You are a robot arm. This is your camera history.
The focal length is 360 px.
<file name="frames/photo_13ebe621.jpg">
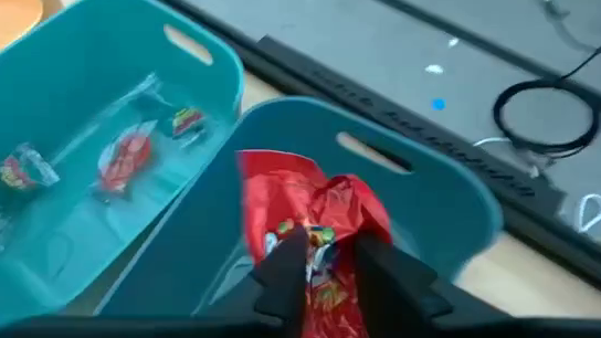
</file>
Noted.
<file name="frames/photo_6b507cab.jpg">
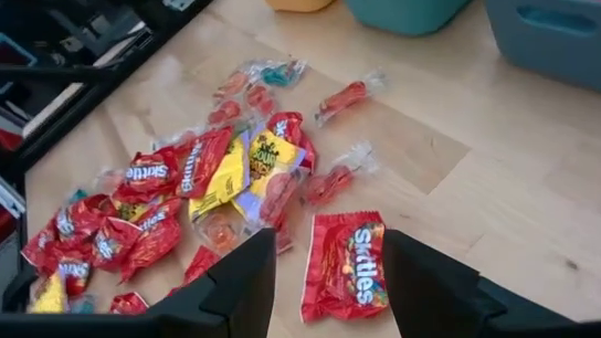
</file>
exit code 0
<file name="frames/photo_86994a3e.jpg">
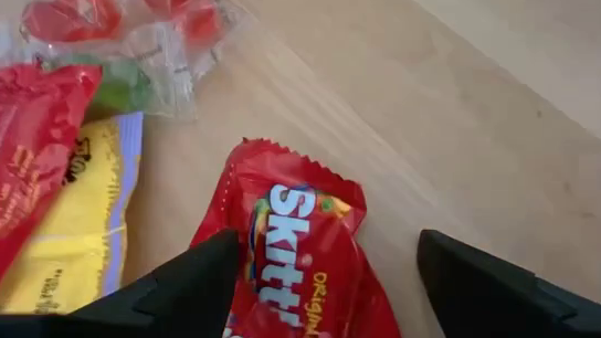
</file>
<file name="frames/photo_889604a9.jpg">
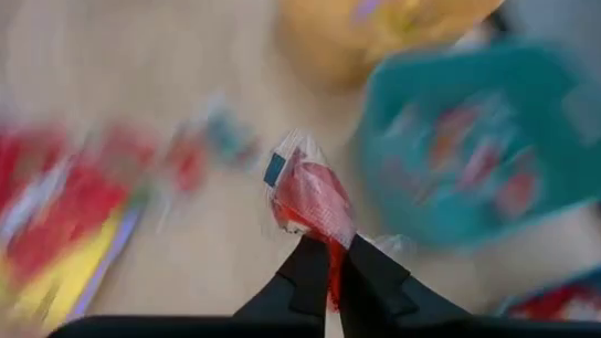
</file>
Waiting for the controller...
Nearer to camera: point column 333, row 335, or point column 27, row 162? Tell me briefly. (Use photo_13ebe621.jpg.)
Point column 333, row 335, it seems.
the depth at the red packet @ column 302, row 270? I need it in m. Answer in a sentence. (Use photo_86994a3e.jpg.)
It's 0.091 m away.
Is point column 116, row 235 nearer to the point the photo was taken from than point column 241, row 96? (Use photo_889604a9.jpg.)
Yes
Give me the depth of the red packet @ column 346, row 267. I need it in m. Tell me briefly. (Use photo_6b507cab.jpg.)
Roughly 0.243 m from the viewpoint.
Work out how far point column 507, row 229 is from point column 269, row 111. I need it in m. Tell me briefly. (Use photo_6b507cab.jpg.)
About 0.253 m, straight-line.
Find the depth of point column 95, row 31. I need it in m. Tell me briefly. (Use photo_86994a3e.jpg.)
About 0.131 m from the camera.
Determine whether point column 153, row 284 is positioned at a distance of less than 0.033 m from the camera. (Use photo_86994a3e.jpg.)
No
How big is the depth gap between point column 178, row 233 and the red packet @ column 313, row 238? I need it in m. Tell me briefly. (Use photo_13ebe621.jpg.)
0.081 m, approximately.
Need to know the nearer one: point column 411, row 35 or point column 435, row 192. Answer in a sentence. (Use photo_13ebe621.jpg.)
Point column 435, row 192 is closer to the camera.
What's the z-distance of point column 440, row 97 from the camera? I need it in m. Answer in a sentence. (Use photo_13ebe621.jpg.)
That's 1.357 m.
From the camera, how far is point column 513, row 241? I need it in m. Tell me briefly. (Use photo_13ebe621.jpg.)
About 0.245 m from the camera.
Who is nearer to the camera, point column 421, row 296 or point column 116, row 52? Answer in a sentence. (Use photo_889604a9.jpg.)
Point column 421, row 296 is closer to the camera.
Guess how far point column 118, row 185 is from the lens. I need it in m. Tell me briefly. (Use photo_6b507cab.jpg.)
Approximately 0.431 m.
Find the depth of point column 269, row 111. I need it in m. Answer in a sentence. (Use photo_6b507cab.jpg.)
That's 0.387 m.
